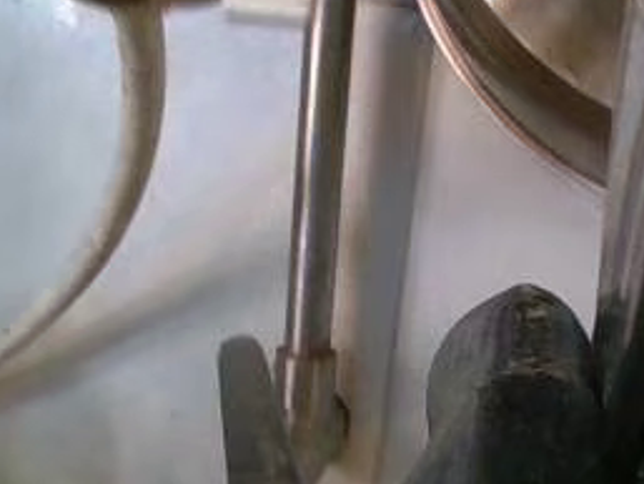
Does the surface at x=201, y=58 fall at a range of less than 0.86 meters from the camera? yes
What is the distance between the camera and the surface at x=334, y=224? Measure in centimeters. 36.8
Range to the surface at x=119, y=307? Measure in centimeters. 42.6
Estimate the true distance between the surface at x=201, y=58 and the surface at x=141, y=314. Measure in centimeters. 10.6
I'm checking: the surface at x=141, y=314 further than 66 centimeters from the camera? no
